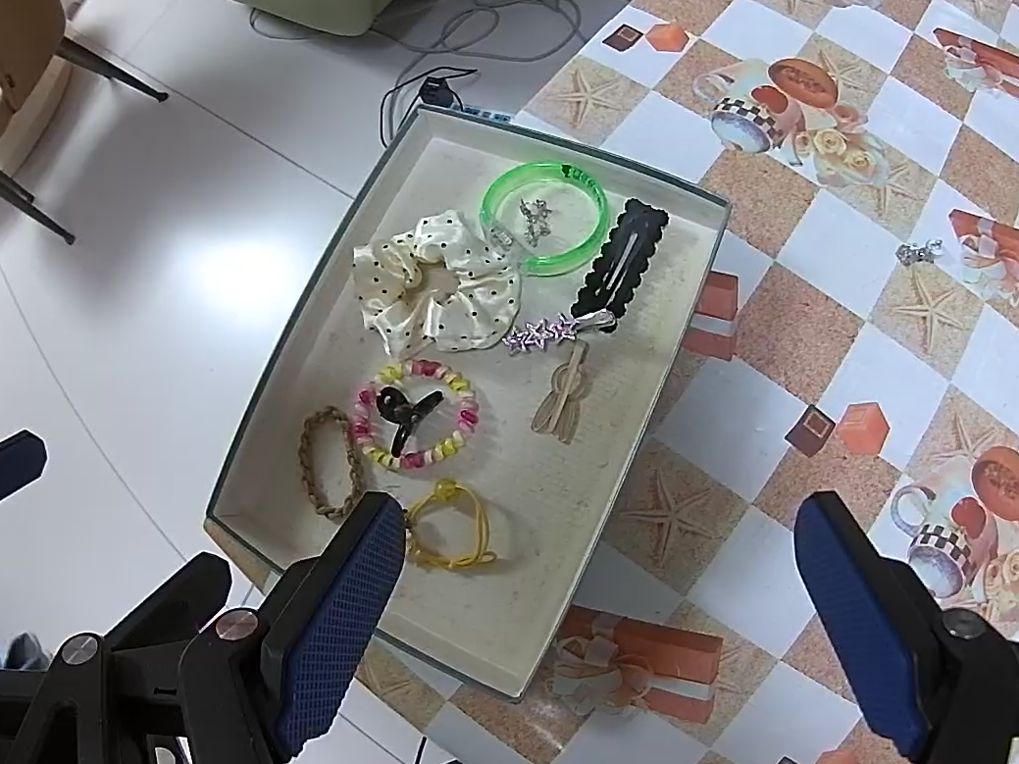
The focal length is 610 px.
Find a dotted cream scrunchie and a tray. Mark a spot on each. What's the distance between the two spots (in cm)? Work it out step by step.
Dotted cream scrunchie: at (469, 318), depth ≈ 32.4 cm
Tray: at (485, 624), depth ≈ 30.1 cm
Difference in the image plane ≈ 16.7 cm
Depth difference = 32.4 - 30.1 = 2.3 cm
Distance = √(difference in the image plane² + depth difference²) = √(16.7² + 2.3²) = 16.9 cm
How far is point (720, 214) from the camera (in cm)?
33.8
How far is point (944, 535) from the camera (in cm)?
29.8
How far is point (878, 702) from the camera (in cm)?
7.4
